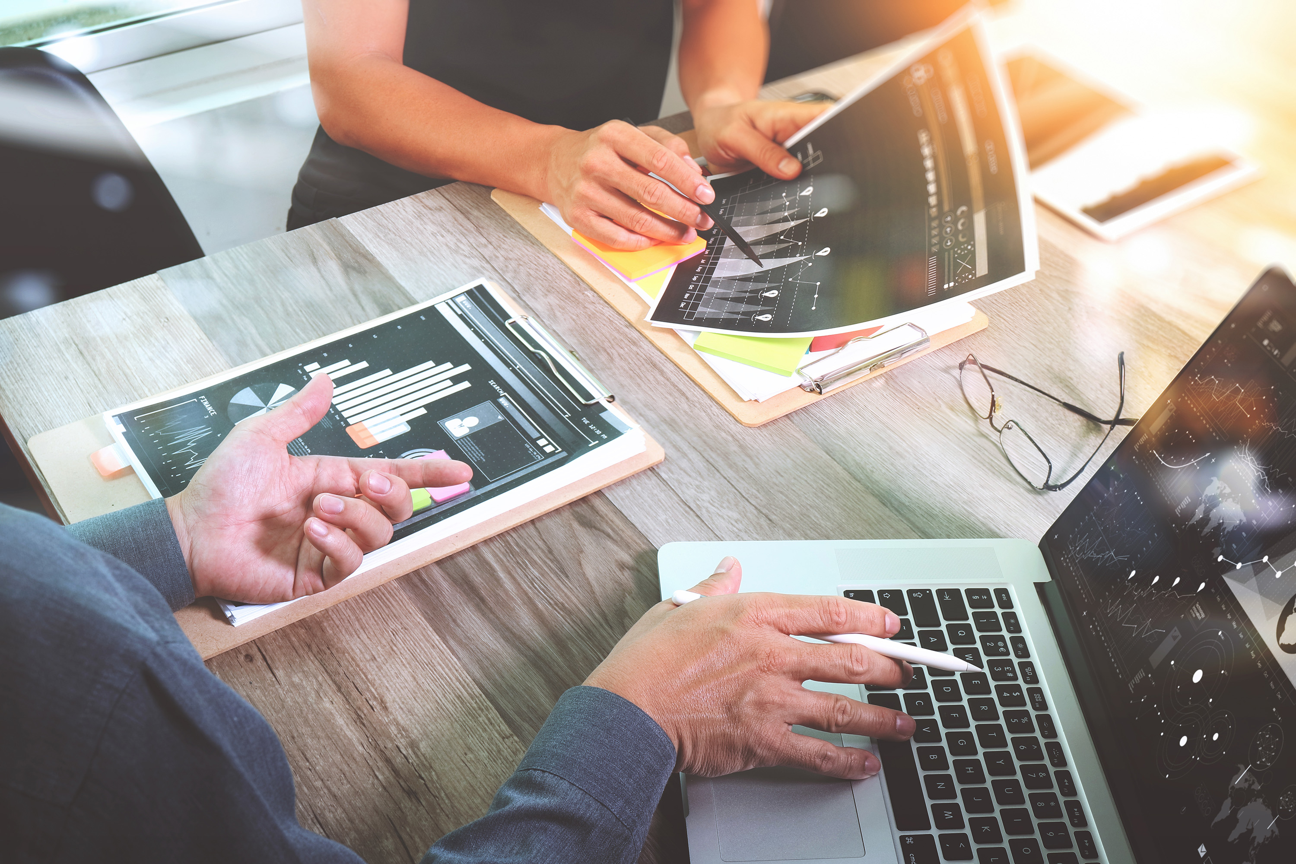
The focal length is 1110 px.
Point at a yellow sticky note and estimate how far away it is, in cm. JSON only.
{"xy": [640, 257], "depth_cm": 72.7}
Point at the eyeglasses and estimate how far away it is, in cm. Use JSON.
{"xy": [1019, 434], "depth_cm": 63.3}
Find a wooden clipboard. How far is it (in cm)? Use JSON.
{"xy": [209, 617], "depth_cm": 52.1}
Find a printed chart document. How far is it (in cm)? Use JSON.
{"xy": [407, 414], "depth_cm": 59.8}
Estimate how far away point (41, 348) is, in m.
0.643
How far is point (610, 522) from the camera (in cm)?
58.0
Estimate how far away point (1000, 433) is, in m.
0.634
